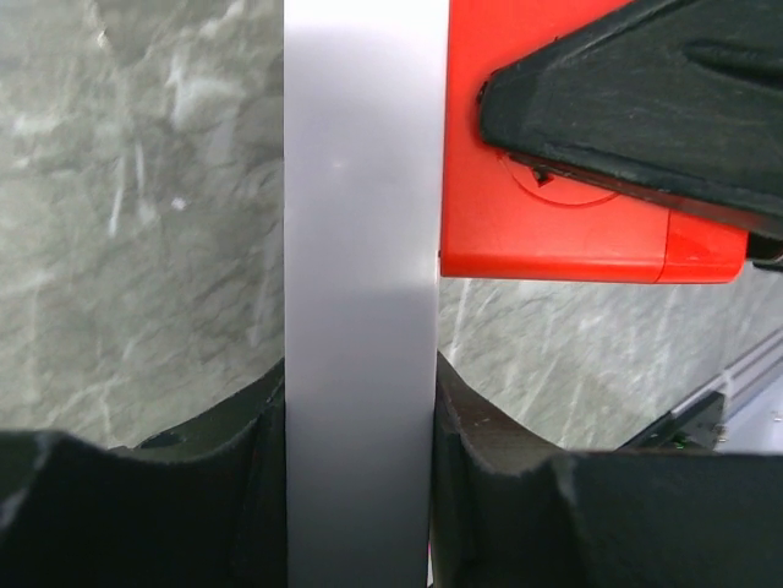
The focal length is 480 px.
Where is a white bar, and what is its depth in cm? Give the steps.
Location: (365, 61)
Edge pixels: (285, 292), (435, 294)
Apparent span = √((435 - 285)² + (294 - 292)²) = 150 px
True span ≈ 2.9 cm
Distance from the camera = focal length · true span / apparent span = 480 · 2.9 / 150 = 9.3 cm
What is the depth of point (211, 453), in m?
0.06
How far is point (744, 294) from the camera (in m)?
0.45
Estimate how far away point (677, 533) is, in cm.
3.0
